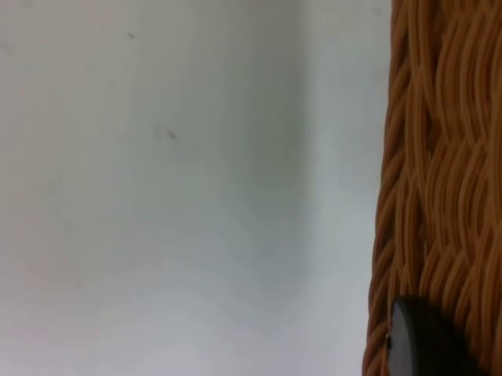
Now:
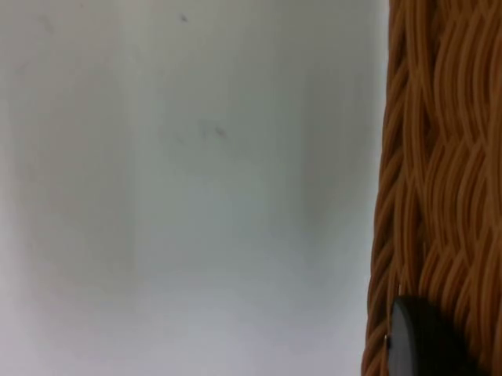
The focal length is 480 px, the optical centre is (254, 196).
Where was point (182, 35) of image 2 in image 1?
[128, 49]
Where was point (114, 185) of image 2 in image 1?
[76, 186]
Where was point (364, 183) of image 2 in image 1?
[311, 173]
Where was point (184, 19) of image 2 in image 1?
[129, 35]
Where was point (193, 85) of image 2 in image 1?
[142, 93]
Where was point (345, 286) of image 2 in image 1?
[302, 268]
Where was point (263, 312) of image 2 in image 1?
[225, 296]
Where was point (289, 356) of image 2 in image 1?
[254, 337]
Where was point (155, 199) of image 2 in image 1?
[115, 197]
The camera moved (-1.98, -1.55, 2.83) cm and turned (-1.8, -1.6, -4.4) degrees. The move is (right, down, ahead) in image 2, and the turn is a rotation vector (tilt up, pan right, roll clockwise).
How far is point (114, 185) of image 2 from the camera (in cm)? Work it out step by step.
Same point in image 1: (76, 186)
Lens distortion: small
Without the rotation = (76, 186) rotated by (1.8, 1.6, 4.4) degrees = (93, 158)
Disparity in y = 158 − 185 = -27 px
Pixels from centre = 158 − 196 = -38 px
Depth = (focal length × move down − pixels from centre × move ahead) / disparity = (480 × (-1.55) − (-38) × 2.83) / (-27) = (-744 − (-107.54)) / (-27) = -636.46 / (-27) = 23.6 cm
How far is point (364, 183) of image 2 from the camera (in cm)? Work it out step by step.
Same point in image 1: (311, 173)
Lens distortion: small
Without the rotation = (311, 173) rotated by (1.8, 1.6, 4.4) degrees = (327, 163)
Disparity in x = 327 − 364 = -37 px
Pixels from centre = 327 − 254 = 73 px
Depth = (focal length × move right − pixels from centre × move ahead) / disparity = (480 × (-1.98) − 73 × 2.83) / (-37) = (-950.4 − 206.59) / (-37) = -1156.99 / (-37) = 31.3 cm
